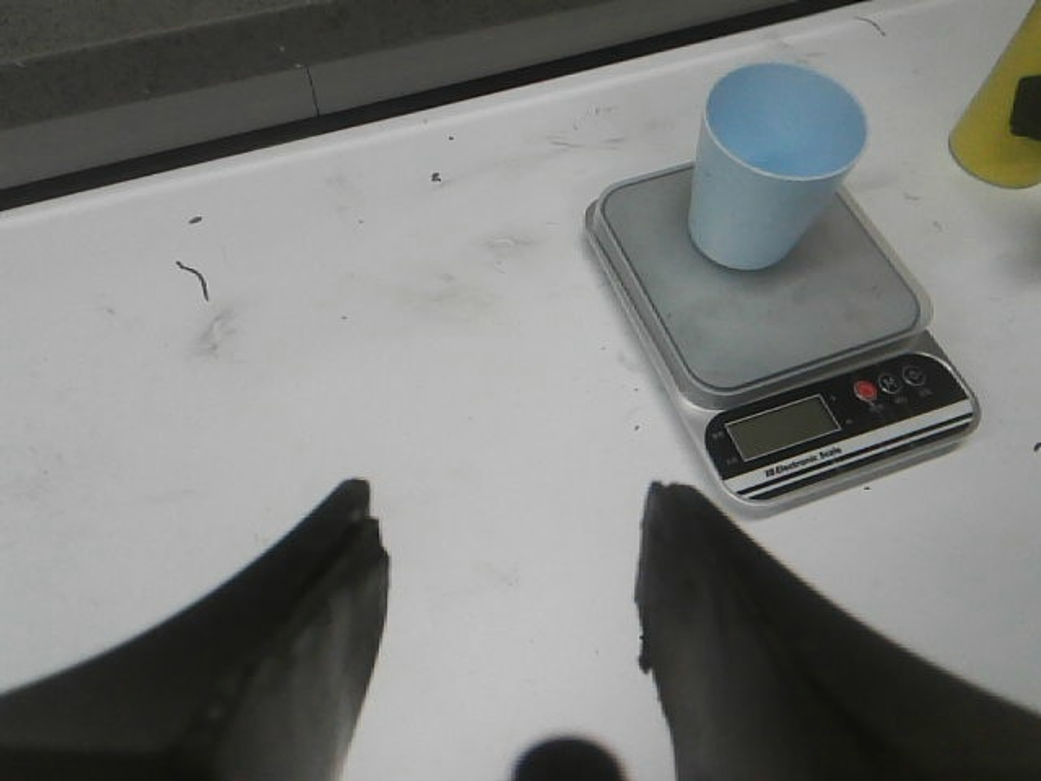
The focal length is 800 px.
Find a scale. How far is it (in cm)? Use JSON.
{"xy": [807, 378], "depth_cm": 40.5}
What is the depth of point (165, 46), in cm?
43.0
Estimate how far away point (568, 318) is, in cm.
45.2
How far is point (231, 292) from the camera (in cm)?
45.5
